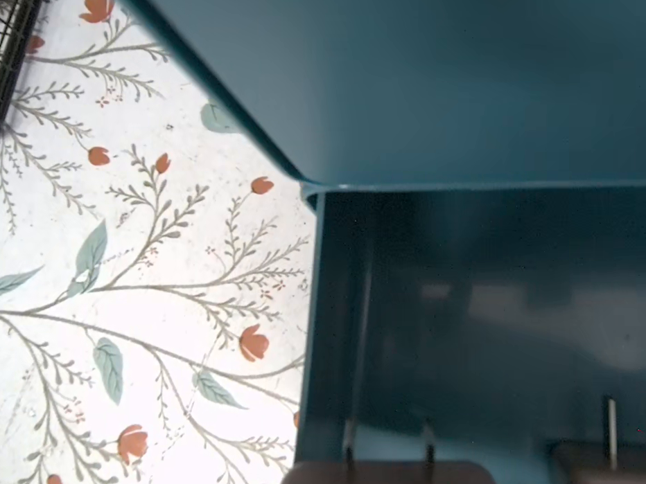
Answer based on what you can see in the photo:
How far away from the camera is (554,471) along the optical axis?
0.420 ft

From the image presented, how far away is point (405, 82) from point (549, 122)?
0.075 feet

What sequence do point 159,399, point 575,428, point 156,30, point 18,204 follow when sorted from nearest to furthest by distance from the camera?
point 156,30 → point 575,428 → point 159,399 → point 18,204

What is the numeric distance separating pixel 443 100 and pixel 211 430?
0.145 metres

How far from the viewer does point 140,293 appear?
0.188 meters

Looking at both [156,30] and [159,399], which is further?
[159,399]

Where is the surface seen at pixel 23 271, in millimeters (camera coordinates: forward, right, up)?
(200, -112, -11)

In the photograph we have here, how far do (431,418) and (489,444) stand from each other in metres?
0.020

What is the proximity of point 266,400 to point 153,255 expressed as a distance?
0.068m

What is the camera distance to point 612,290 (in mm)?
138

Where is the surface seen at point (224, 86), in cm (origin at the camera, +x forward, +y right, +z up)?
(6.3, -1.2, 1.9)

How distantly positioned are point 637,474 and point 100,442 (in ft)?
0.570

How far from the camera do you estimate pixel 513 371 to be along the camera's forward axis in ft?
0.467

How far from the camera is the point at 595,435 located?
0.133m

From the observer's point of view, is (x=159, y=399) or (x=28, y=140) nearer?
(x=159, y=399)

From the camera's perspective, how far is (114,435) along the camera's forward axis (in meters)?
0.179

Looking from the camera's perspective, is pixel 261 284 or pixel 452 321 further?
pixel 261 284

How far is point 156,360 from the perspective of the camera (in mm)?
181

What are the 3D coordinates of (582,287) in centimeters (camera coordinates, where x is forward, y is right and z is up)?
(14.1, 8.5, -1.4)

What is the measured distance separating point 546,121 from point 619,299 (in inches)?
4.03

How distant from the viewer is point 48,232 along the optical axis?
0.202 meters

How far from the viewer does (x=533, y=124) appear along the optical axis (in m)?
0.066

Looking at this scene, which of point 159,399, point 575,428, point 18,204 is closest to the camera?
point 575,428
